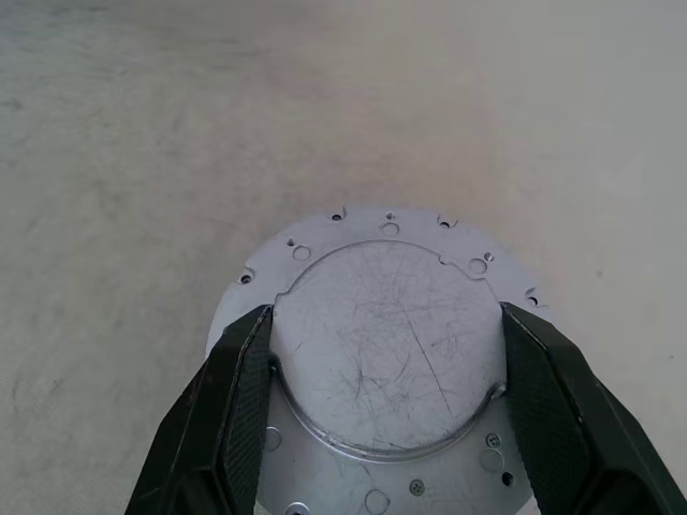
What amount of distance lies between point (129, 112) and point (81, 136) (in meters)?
0.023

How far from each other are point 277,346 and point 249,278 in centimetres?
2.5

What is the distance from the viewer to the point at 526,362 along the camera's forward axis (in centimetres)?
8.6

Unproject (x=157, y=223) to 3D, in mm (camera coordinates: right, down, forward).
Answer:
(-68, -12, 160)

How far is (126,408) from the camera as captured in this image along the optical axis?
4.87 inches

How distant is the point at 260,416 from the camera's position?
8.6cm

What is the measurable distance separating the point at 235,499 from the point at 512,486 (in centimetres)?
5.5

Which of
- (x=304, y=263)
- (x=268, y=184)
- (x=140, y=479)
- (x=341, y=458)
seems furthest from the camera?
(x=268, y=184)

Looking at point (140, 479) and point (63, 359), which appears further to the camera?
point (63, 359)

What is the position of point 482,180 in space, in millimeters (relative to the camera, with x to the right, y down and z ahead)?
(61, -32, 180)

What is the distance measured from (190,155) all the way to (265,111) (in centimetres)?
4.1

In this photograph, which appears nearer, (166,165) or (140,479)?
(140,479)

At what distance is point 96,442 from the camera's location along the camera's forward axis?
0.118 m

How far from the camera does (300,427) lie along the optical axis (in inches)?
3.59

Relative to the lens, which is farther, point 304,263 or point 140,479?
point 304,263

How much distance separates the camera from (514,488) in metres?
0.084

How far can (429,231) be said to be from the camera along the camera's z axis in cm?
12.0

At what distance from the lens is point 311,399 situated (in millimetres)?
91

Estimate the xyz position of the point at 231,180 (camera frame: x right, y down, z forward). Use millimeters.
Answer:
(-44, -31, 173)

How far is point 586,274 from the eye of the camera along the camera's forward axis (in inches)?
6.27

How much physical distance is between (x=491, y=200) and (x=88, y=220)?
0.520ft

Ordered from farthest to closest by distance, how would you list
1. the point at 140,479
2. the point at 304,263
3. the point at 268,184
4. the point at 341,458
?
the point at 268,184
the point at 304,263
the point at 341,458
the point at 140,479

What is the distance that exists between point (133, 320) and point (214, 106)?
4.16 inches
